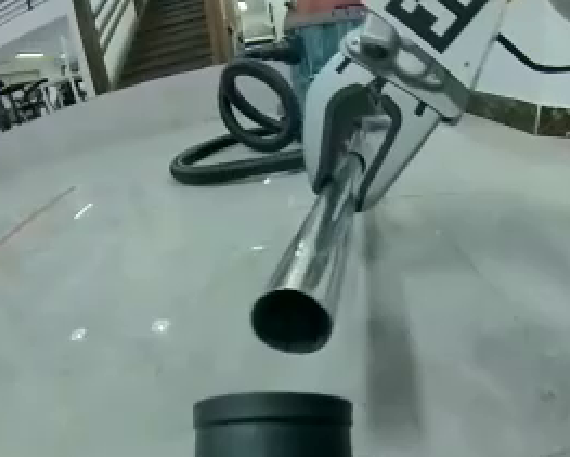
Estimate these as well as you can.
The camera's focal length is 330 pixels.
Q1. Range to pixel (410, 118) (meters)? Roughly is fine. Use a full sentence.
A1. The range from the camera to pixel (410, 118) is 0.25 m.

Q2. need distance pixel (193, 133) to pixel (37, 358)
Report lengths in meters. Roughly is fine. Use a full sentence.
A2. The distance of pixel (193, 133) from pixel (37, 358) is about 1.38 m.

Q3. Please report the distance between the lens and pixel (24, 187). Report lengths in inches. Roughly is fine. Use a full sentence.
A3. Relative to the camera, pixel (24, 187) sits at a depth of 49 in.

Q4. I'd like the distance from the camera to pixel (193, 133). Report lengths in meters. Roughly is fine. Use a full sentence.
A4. Pixel (193, 133) has a depth from the camera of 1.49 m.

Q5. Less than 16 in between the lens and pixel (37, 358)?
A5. Yes

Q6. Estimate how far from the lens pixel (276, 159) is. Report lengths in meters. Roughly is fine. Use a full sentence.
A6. From where the picture was taken, pixel (276, 159) is about 0.68 m away.

